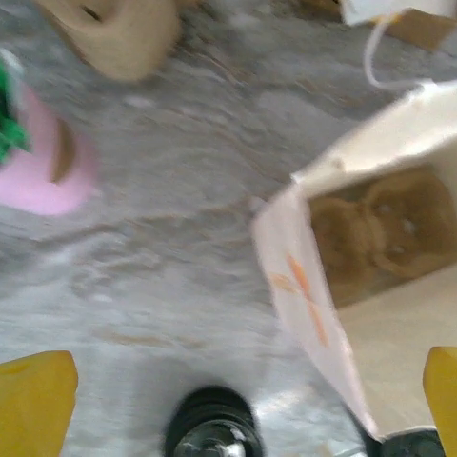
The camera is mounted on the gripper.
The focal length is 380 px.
Q: After a horizontal flip of the picture, which one should I tell a viewer is the leftmost, the pink cup at (x=21, y=183) or the brown cardboard cup carrier at (x=125, y=37)?
A: the brown cardboard cup carrier
Q: Which side of the pink cup at (x=21, y=183), right or left as the camera sees it, would you poke so that it slides farther from the brown cardboard cup carrier at (x=125, y=37)?
A: right
Q: If the photo is revealed on screen with an upward wipe, which of the pink cup at (x=21, y=183) or the brown cardboard cup carrier at (x=125, y=37) shows up first?
A: the pink cup
